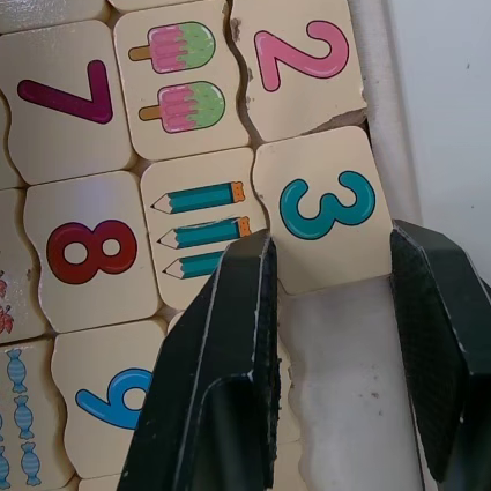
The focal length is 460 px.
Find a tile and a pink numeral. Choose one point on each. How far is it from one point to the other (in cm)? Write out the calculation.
Tile: pixel (298, 49), depth ≈ 10.8 cm
Pink numeral: pixel (272, 51), depth ≈ 10.7 cm
Difference in the image plane ≈ 0.6 cm
Depth difference = 10.8 − 10.7 = 0.1 cm
Distance = √(difference in the image plane² + depth difference²) = √(0.6² + 0.1²) = 0.6 cm
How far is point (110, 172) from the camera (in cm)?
10.8
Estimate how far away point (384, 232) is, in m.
0.11
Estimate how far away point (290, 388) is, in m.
0.11
